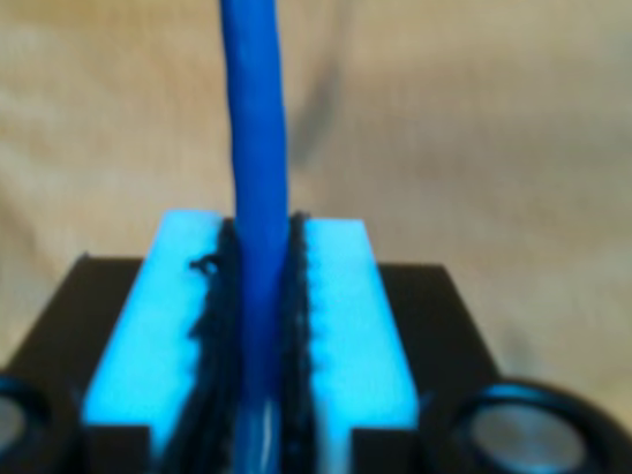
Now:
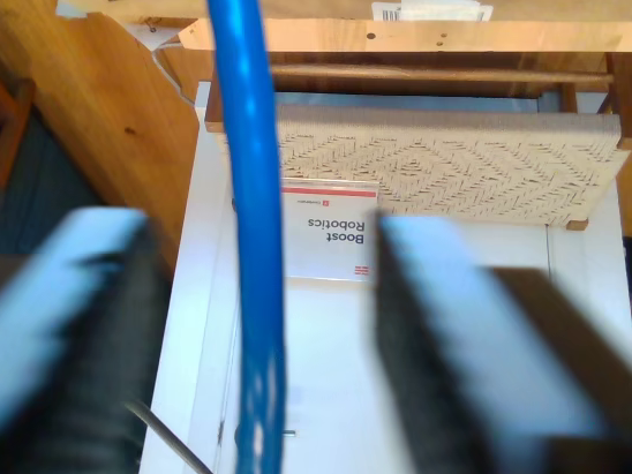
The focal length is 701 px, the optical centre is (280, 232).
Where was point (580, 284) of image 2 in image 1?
out of view
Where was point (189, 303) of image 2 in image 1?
out of view
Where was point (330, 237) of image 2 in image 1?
out of view
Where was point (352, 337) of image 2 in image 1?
out of view
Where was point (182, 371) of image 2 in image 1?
out of view
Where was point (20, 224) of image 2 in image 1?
out of view
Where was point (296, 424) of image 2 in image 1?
out of view
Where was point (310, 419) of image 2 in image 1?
out of view
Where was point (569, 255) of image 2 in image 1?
out of view
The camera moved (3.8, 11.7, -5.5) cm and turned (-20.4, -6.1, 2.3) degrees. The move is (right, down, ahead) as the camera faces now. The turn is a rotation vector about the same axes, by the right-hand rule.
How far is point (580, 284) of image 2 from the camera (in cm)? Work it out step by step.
Same point in image 1: out of view, so can't triangulate
Depth ≈ 173.7 cm
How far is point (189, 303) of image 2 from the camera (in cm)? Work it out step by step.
Same point in image 1: out of view, so can't triangulate
Depth ≈ 173.3 cm
